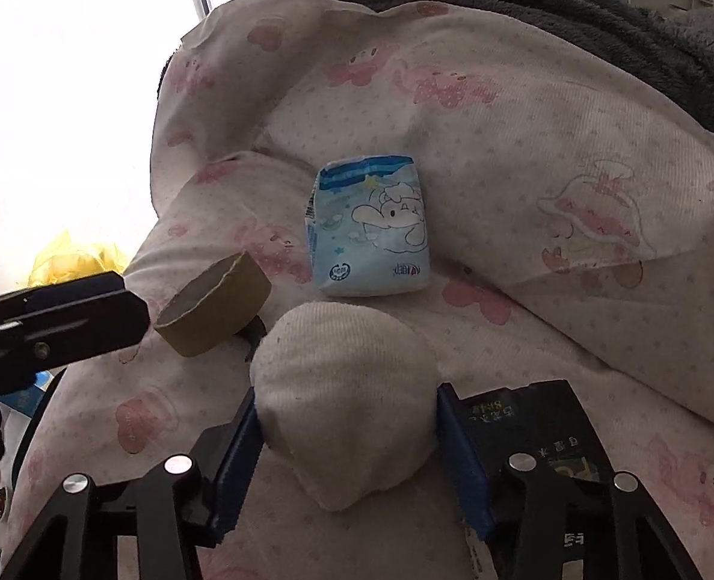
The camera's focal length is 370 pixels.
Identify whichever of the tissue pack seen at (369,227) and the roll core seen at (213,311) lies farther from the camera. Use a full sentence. Looking at the tissue pack seen at (369,227) and the roll core seen at (213,311), the one further back is the tissue pack.
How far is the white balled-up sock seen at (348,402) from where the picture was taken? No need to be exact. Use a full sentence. The estimated depth of the white balled-up sock seen at (348,402) from the camera is 98 mm.
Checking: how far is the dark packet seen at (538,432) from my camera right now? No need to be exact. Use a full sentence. The dark packet seen at (538,432) lies at roughly 112 mm from the camera.
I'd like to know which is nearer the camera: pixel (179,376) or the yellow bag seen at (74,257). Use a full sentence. Of pixel (179,376) and the yellow bag seen at (74,257), the camera is closer to pixel (179,376).
